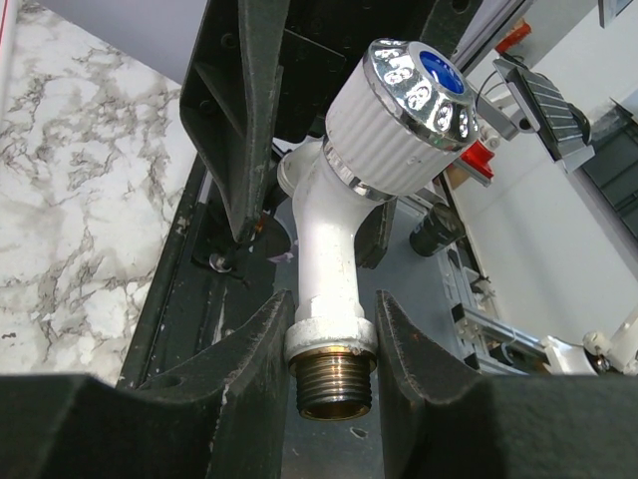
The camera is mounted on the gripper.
(1) What distance separates the point at (595, 179) from the camera (centimetres)?
Solution: It's about 245.6 cm away.
(2) Does the camera see the point at (330, 79) from a shorter distance than the point at (577, 26)? True or false?
Solution: true
(3) For my depth test, please say which of the point at (450, 319) and the point at (301, 337) is the farther object.
Solution: The point at (450, 319) is further away.
(4) Which is further into the scene, the point at (125, 273) or the point at (580, 225)?
Solution: I think the point at (580, 225).
(5) I want to know how far the point at (301, 337) is from the point at (577, 26). Report lengths in centimetres.
Solution: 347.2 cm or so.
(6) how far apart the point at (580, 225) and the point at (595, 179)
Report lengths in centimetres.
Solution: Best guess: 29.4 cm.
